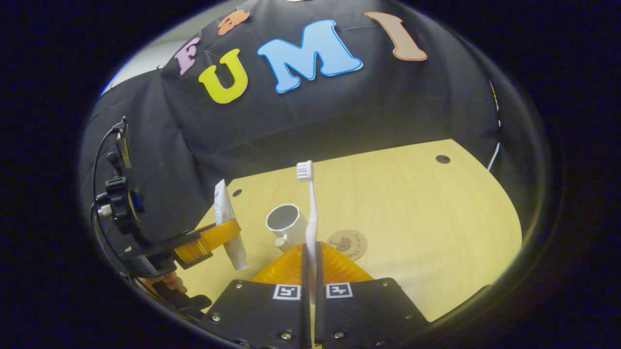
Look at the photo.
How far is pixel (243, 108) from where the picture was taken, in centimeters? It's about 63.2 cm away.
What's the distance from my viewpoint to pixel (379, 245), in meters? That's 0.240 m.
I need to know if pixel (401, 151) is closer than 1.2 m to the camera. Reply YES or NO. YES.
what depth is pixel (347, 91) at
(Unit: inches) 18.6 in.
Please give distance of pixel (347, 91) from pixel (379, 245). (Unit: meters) The distance is about 0.551 m.
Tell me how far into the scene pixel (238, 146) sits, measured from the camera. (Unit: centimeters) I'd estimate 76.0 cm.
